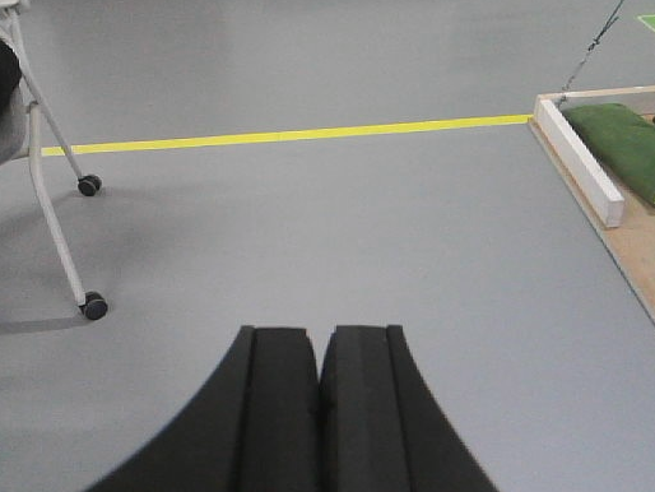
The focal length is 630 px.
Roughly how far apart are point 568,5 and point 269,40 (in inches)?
50.43

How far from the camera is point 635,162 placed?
156.3 centimetres

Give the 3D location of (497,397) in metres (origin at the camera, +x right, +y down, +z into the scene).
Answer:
(0.308, 0.273, 1.171)

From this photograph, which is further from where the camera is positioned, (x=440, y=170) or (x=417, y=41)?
(x=417, y=41)

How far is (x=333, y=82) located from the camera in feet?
7.340

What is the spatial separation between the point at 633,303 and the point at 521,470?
48.0 centimetres

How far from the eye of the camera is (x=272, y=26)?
2707 millimetres

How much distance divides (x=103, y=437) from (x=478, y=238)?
3.001 ft

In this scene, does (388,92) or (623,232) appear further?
(388,92)

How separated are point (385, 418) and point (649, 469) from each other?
111.4 cm

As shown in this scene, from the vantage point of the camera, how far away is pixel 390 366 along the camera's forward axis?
5.18 inches

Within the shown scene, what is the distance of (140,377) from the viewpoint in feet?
4.127

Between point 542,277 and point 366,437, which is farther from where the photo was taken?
point 542,277

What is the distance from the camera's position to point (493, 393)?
3.859ft

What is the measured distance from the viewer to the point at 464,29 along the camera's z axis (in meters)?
2.525

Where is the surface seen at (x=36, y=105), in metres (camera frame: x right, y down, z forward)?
(-0.642, -0.311, 1.383)

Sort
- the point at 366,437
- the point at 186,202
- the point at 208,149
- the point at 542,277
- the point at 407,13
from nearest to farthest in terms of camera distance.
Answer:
1. the point at 366,437
2. the point at 542,277
3. the point at 186,202
4. the point at 208,149
5. the point at 407,13

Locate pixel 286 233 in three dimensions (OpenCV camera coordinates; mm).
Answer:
(-104, -30, 1578)

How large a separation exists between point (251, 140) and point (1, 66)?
0.940m

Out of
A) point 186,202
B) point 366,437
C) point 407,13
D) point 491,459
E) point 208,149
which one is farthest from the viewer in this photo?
point 407,13

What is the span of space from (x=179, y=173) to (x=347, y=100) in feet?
2.119

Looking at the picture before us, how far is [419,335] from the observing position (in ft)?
4.241

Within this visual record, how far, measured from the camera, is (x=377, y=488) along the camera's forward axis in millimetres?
95
